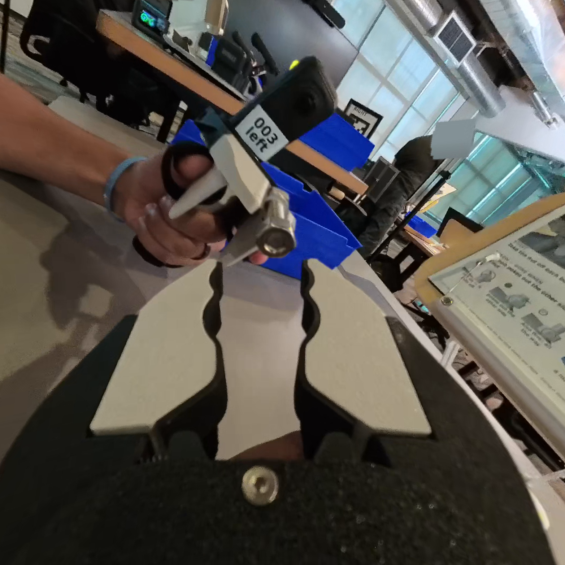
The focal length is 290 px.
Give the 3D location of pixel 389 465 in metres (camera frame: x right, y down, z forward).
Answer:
(0.020, 0.035, 0.057)

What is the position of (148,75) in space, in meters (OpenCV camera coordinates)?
(-0.367, -0.555, 0.758)

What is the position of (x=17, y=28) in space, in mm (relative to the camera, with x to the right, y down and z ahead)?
(-2873, -2733, 2940)

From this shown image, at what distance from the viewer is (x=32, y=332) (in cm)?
18.7

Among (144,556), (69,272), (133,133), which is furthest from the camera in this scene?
(133,133)

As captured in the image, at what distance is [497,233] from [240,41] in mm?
1255

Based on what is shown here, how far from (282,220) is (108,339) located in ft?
0.276

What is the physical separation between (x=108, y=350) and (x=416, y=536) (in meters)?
0.077

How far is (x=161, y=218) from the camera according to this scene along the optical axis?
212 mm

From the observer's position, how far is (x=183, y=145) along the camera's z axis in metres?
0.178

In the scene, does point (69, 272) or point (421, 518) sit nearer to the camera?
point (421, 518)

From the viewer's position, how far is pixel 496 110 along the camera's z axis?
526.2 centimetres

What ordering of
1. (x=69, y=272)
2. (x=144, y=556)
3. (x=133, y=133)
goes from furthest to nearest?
(x=133, y=133)
(x=69, y=272)
(x=144, y=556)

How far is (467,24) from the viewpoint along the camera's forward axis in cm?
441.5

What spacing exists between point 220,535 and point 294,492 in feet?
0.042

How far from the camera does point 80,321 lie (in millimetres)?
214

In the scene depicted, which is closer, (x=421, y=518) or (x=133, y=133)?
(x=421, y=518)

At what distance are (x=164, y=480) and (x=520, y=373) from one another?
1.105ft

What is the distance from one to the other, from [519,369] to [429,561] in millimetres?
334

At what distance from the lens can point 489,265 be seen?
373 mm

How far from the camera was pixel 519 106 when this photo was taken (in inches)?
202.18

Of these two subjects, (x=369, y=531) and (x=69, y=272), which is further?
(x=69, y=272)

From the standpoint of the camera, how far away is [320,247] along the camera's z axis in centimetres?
44.9
